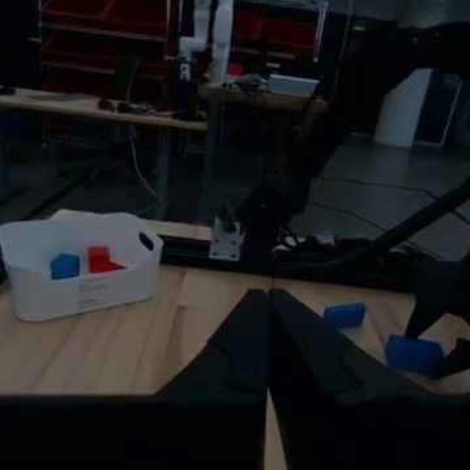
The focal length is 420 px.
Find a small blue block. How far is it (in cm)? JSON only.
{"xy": [414, 354], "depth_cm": 51.1}
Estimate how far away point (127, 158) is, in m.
3.475
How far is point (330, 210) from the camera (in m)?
3.682
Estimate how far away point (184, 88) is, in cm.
263.9
